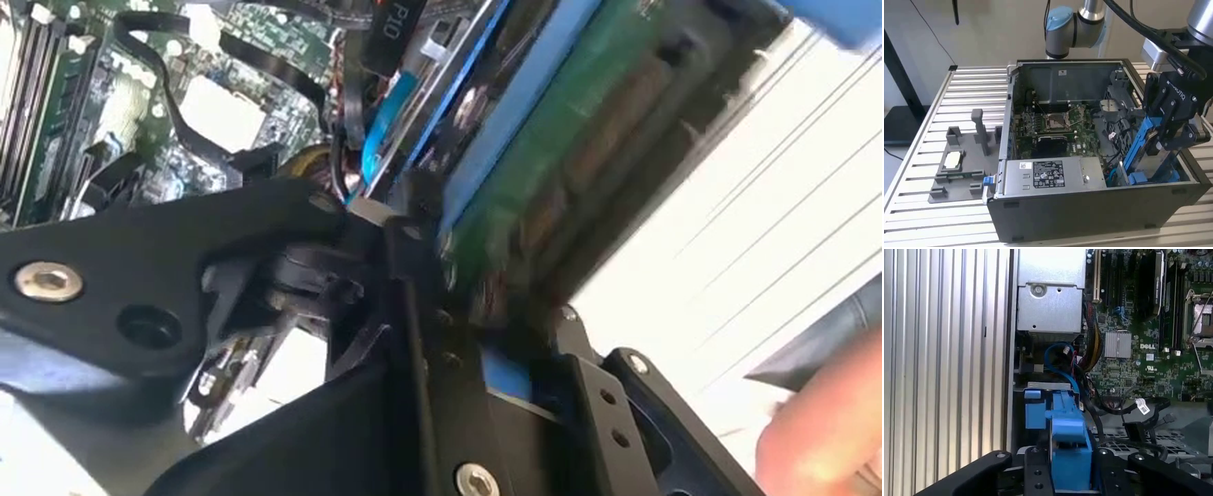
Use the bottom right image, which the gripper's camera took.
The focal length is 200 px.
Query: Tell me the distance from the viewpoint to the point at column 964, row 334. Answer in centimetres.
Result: Approx. 36.1 centimetres.
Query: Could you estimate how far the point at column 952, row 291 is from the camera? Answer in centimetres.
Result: Approx. 35.7 centimetres.
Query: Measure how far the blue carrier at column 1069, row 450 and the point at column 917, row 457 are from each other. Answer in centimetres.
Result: Approx. 37.9 centimetres.
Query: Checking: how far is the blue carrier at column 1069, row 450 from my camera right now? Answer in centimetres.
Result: Approx. 10.4 centimetres.
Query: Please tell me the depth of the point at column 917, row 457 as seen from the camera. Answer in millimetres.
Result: Approx. 366 millimetres.
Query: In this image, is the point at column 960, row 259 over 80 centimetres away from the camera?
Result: No.
